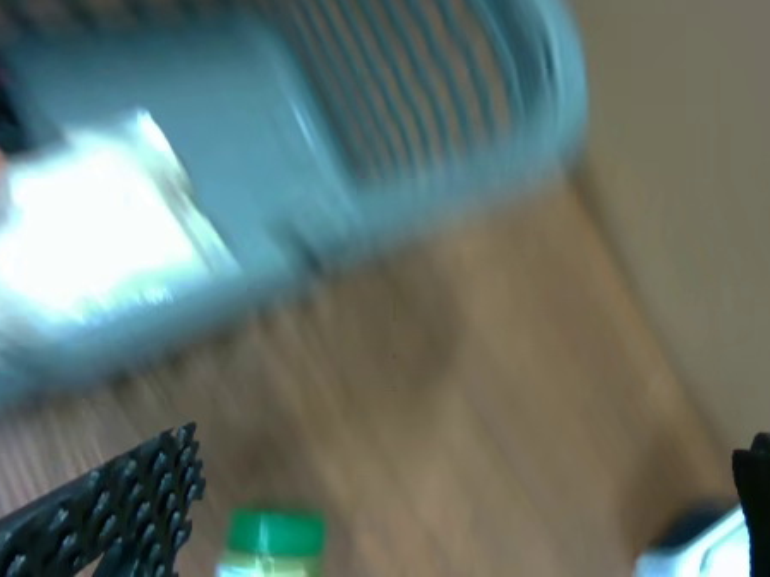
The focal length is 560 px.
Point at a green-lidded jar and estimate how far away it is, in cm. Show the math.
Position in the image: (278, 540)
Endpoints: (228, 543), (323, 543)
Size in pixels = 323 - 228 = 95 px
Real size ≈ 6.3 cm
Depth = focal length · real size / size in pixels = 560 · 6.3 / 95 = 37.1 cm
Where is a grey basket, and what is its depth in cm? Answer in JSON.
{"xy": [357, 86], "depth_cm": 40.9}
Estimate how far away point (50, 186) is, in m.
0.366
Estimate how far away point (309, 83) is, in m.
0.460
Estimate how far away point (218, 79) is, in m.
0.455
